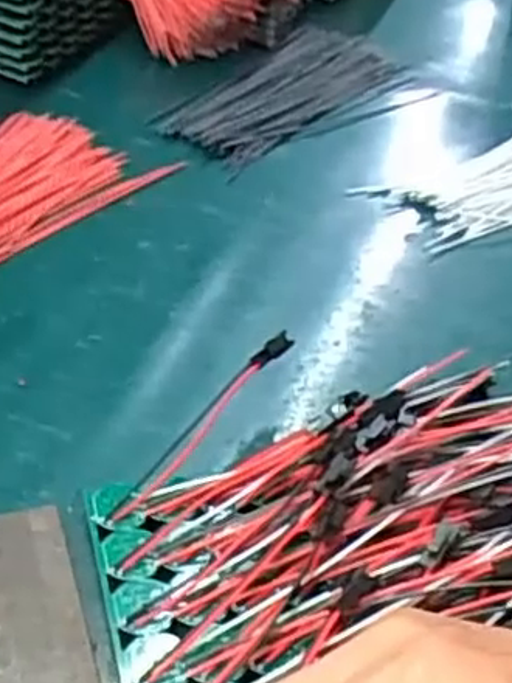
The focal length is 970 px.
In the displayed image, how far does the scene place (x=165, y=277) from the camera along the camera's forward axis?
0.459 m

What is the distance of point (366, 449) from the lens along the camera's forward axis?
342 millimetres

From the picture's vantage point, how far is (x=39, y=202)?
19.26 inches

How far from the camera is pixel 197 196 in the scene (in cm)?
51.0

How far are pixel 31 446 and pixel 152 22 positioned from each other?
349 millimetres

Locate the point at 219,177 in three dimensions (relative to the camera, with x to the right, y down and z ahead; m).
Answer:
(-0.020, -0.084, 0.523)

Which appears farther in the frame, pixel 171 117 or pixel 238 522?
pixel 171 117

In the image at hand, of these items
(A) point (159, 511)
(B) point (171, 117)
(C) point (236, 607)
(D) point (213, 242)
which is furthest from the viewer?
(B) point (171, 117)

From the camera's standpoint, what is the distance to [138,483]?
34.6 centimetres

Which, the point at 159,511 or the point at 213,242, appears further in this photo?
the point at 213,242

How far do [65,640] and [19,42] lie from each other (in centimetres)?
39.8

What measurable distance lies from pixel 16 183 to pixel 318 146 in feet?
0.548

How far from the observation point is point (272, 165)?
1.750 feet

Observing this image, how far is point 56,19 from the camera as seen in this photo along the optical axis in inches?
23.15

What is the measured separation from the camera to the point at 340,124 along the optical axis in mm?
569

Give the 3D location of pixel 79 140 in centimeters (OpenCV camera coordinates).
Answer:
(-9.6, -10.6, 53.2)

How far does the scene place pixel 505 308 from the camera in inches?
17.92

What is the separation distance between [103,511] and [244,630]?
7.1 centimetres

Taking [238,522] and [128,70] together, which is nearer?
[238,522]

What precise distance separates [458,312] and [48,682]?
0.846 ft

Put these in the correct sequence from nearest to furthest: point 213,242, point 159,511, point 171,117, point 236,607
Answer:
point 236,607, point 159,511, point 213,242, point 171,117

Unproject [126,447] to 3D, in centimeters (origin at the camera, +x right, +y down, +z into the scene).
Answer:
(-5.0, 4.1, 36.8)

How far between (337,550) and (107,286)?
0.189 m
